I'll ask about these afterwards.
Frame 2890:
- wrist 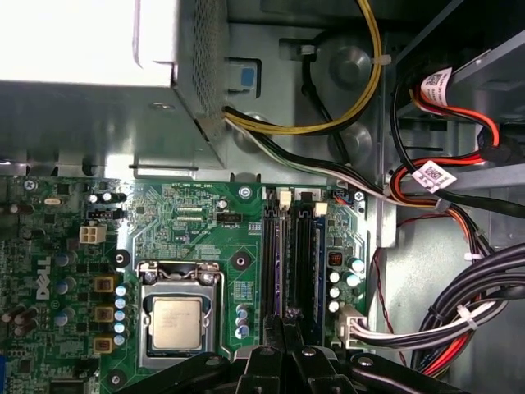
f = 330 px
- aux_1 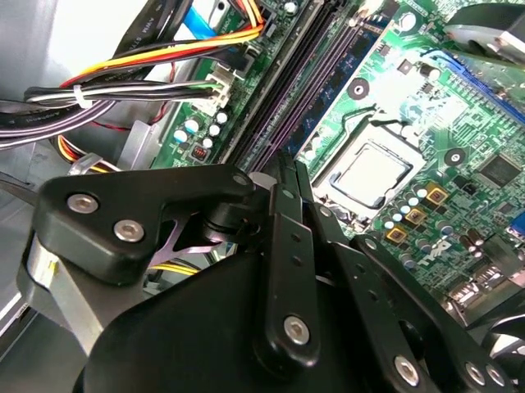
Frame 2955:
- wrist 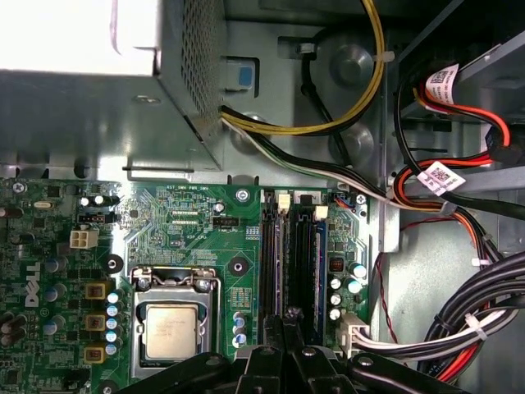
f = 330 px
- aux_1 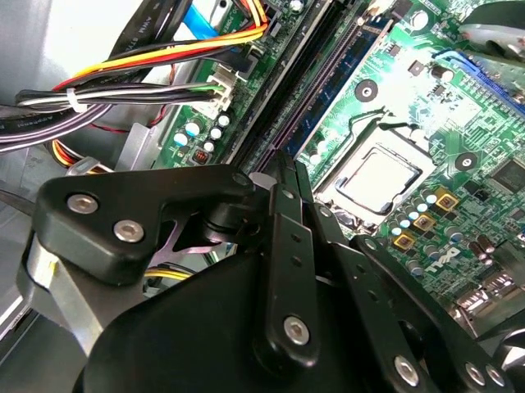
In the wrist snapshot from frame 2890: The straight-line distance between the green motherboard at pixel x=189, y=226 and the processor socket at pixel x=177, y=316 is 5.5cm.
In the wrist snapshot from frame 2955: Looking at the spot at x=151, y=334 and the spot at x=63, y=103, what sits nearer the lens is the spot at x=63, y=103.
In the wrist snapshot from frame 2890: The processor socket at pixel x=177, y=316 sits 19.7cm from the camera.
